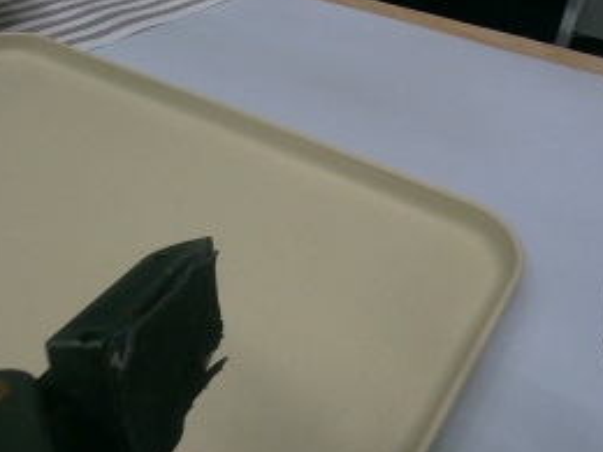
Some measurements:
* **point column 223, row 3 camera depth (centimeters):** 47.4
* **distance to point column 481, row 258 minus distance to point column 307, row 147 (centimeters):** -5.3
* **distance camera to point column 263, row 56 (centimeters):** 38.1
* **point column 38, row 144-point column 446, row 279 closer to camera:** point column 446, row 279
